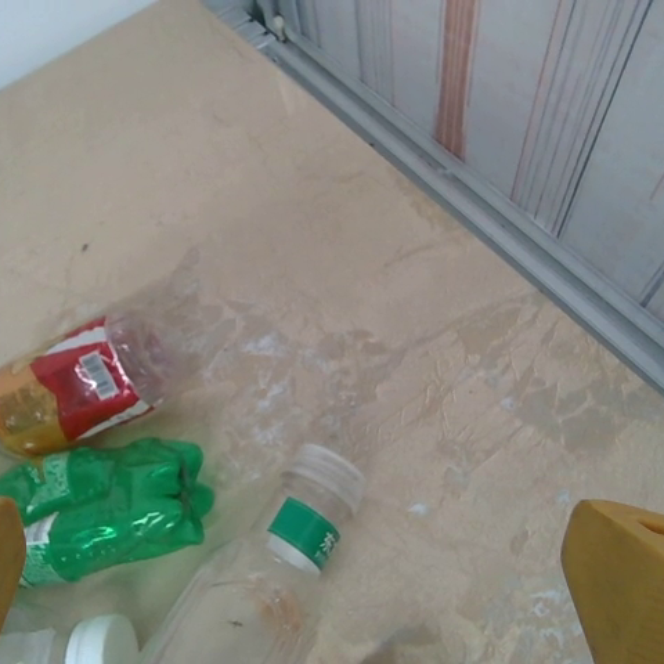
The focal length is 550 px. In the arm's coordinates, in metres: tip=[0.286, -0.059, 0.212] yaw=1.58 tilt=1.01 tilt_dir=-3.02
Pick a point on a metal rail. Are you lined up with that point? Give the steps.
Metal rail: at (498, 237)
Where the gripper would land if lowered vertically: (370, 602)
Gap right in the picture ≈ 0.102 m
Gap up in the picture ≈ 0.224 m
Picture right, in the arm's axes = (cos(yaw), sin(yaw)) = (cos(1.58), sin(1.58)) = (-0.009, 1.000)
Picture up, in the arm's axes = (-sin(yaw), cos(yaw)) = (-1.000, -0.009)
Move = gap right × picture right + gap up × picture up = 0.102 × (-0.009, 1.000) + 0.224 × (-1.000, -0.009) = (-0.225, 0.100) m
Goal = tip + move = (0.286, -0.059) + (-0.225, 0.100) = (0.061, 0.041) m
Distance to move = √((-0.225)² + 0.100²) = 0.246 m
Lined up (within 0.02 m)? 0.246 ≥ 0.02, so no
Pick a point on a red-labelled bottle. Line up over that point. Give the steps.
Red-labelled bottle: at (86, 388)
Where the gripper would land if lowered vertically: (370, 602)
Gap right in the picture ≈ -0.137 m
Gap up in the picture ≈ 0.098 m
Picture right, in the arm's axes = (cos(yaw), sin(yaw)) = (cos(1.58), sin(1.58)) = (-0.009, 1.000)
Picture up, in the arm's axes = (-sin(yaw), cos(yaw)) = (-1.000, -0.009)
Move = gap right × picture right + gap up × picture up = -0.137 × (-0.009, 1.000) + 0.098 × (-1.000, -0.009) = (-0.097, -0.138) m
Goal = tip + move = (0.286, -0.059) + (-0.097, -0.138) = (0.189, -0.197) m
Distance to move = √((-0.097)² + (-0.138)²) = 0.169 m
Lined up to begin with (within 0.02 m)? 0.169 ≥ 0.02, so no
